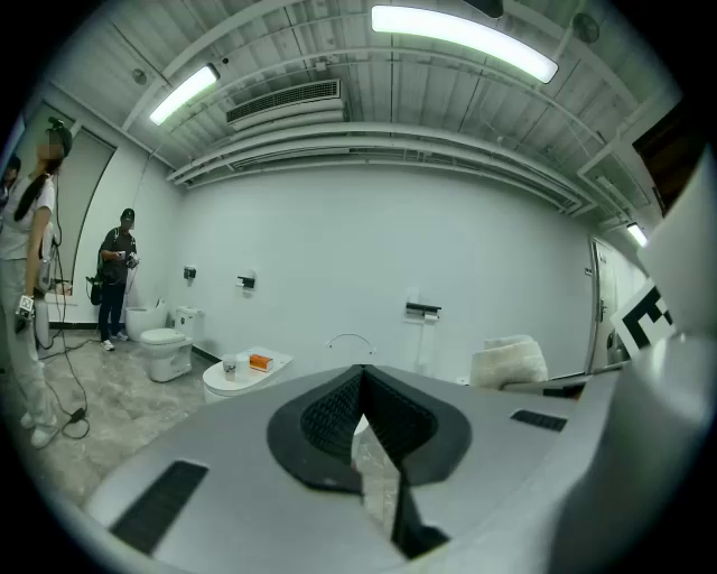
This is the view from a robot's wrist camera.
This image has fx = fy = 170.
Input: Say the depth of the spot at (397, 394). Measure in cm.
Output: I'd say 7.2 cm.
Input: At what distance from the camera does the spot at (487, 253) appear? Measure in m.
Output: About 1.405 m from the camera.
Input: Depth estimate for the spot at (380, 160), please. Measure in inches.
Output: 61.2 in or so.
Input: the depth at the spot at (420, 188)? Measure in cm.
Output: Estimated at 155.9 cm.
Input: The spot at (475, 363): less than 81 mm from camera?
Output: no
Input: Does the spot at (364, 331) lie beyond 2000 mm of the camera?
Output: no
